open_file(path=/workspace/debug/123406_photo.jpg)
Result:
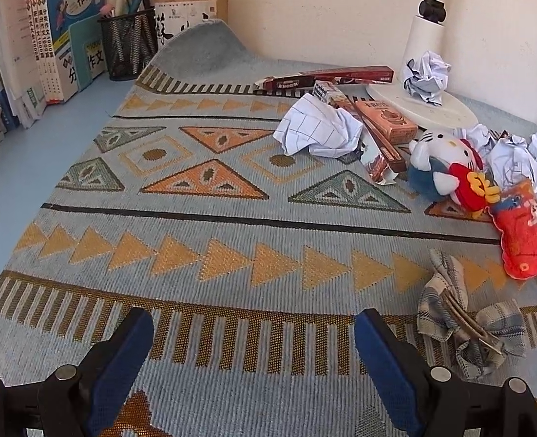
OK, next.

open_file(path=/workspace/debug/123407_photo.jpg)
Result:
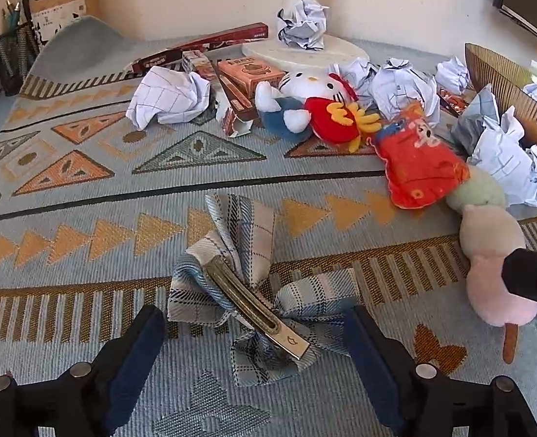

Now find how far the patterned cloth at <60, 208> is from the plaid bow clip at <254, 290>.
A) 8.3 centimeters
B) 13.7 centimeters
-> B)
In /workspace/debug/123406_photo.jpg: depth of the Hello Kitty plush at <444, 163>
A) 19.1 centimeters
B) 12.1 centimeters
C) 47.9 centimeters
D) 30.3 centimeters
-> A)
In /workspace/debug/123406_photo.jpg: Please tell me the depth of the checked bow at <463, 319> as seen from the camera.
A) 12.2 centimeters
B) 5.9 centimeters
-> A)
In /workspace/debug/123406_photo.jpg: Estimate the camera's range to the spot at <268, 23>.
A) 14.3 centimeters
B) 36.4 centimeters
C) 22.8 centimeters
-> B)
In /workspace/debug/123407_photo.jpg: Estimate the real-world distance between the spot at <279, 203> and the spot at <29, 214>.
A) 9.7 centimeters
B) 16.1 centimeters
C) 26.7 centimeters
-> B)
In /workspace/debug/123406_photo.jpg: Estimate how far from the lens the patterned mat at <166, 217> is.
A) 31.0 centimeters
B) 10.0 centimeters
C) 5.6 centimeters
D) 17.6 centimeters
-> D)
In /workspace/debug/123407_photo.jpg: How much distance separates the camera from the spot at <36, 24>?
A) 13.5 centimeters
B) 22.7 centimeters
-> B)
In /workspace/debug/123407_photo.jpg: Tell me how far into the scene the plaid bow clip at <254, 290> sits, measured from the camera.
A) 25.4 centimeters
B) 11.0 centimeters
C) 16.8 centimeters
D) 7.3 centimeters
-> B)
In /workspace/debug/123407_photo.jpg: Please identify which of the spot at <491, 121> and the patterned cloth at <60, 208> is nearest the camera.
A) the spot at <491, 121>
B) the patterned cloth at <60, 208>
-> B)
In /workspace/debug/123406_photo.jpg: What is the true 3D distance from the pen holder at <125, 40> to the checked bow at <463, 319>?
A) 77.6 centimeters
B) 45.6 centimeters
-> B)
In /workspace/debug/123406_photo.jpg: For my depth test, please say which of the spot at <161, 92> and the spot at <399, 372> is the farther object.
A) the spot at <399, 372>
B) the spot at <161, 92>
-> B)
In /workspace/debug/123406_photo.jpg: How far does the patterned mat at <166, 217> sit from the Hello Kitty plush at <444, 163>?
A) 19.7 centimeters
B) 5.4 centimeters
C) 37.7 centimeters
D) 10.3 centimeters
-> A)
